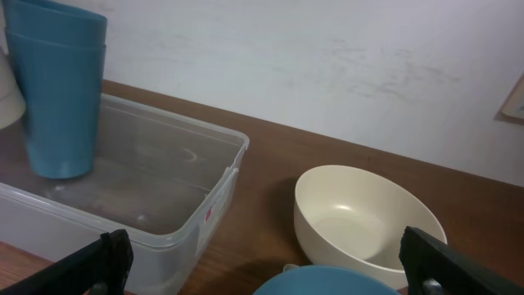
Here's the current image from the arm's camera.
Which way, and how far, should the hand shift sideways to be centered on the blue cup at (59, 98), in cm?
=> Roughly 21.5 centimetres to the left for the blue cup at (59, 98).
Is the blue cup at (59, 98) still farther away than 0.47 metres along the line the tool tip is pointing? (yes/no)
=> no
